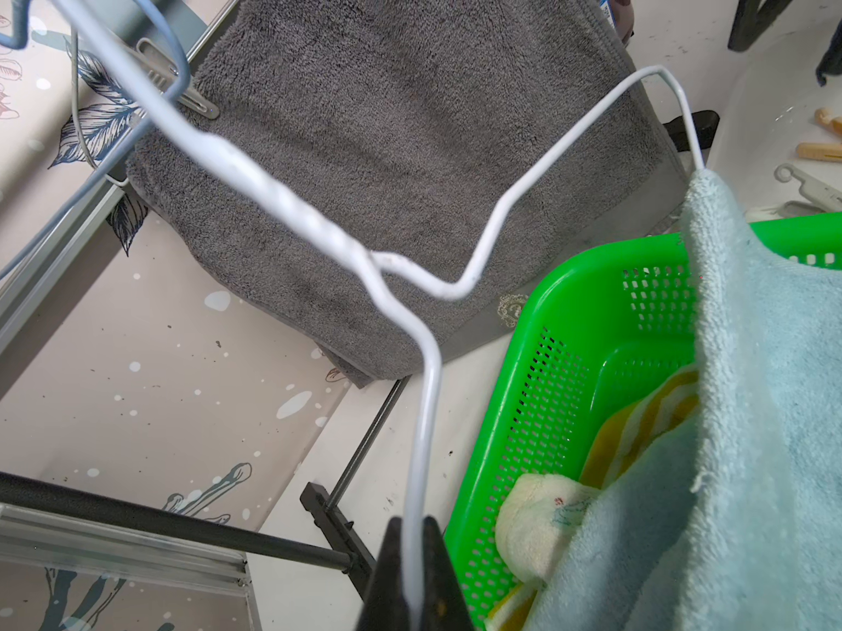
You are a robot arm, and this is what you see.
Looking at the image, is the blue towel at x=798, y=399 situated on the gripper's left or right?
right

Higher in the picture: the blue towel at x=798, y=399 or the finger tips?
the blue towel at x=798, y=399

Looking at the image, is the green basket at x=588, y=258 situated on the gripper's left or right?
right

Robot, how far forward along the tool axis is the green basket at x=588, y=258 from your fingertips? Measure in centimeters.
23.7cm

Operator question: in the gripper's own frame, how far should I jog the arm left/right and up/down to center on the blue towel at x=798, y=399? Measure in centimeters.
20.2cm to the right; 3.2cm down

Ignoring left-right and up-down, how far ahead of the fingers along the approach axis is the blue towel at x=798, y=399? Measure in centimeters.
9.2cm

